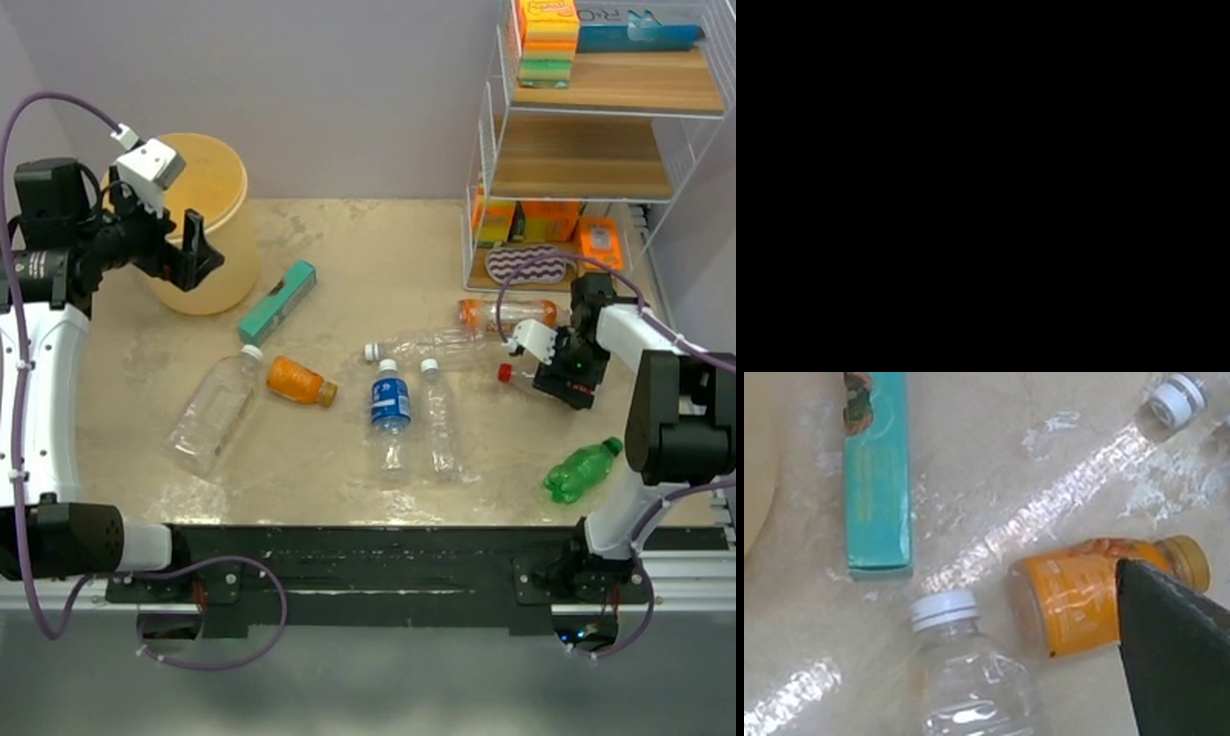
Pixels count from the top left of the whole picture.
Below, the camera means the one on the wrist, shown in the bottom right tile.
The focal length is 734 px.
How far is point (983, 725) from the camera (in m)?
0.39
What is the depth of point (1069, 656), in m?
0.47
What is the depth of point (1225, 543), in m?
0.49
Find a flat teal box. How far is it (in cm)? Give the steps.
Location: (874, 427)
Opposite edges: (846, 430), (906, 429)
Span in pixels = sqrt((906 - 846)^2 + (430 - 429)^2) = 60 px
True span ≈ 3.8 cm
Distance from the camera = focal length * true span / span in pixels = 734 * 3.8 / 60 = 46.5 cm
